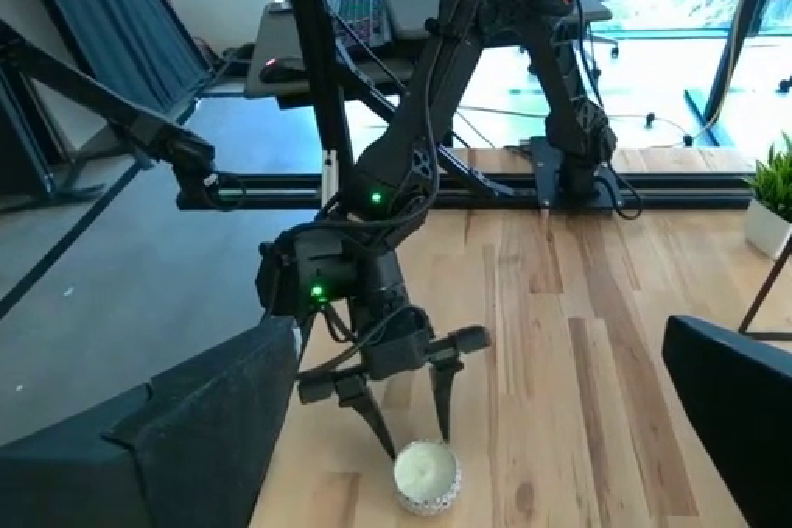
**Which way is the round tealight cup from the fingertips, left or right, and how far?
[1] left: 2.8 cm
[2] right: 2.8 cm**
1

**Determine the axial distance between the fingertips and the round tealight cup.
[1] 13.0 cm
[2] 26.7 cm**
2

